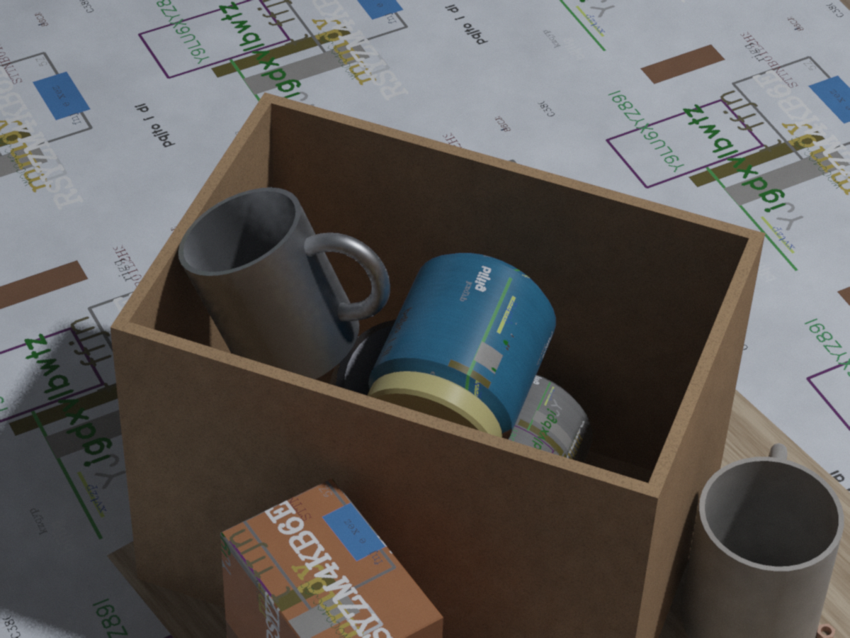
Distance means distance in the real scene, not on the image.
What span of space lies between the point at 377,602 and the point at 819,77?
2.281ft

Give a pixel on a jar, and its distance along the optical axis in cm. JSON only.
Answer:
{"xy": [466, 343], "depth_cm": 122.3}

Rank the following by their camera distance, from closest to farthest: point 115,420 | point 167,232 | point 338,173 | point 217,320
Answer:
point 217,320 < point 338,173 < point 115,420 < point 167,232

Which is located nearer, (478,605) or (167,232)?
(478,605)

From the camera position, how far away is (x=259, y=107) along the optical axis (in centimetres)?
132.2

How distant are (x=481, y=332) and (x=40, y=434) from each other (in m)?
0.348

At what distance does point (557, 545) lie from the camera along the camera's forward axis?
3.909 feet

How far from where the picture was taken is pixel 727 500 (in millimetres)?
1331

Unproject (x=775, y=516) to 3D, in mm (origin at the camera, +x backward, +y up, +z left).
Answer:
(-1345, -115, -205)

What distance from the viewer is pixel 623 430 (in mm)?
1410

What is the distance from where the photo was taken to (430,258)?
1367mm

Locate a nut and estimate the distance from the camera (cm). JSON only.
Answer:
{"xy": [825, 629], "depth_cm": 135.0}

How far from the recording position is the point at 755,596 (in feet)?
4.191

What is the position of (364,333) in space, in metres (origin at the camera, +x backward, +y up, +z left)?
(-1.312, -0.008, 0.035)

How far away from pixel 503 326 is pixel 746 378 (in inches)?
11.86

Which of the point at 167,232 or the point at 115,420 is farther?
the point at 167,232

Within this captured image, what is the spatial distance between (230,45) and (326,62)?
73mm

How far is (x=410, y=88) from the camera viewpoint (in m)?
1.669

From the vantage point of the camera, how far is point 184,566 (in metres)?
1.336
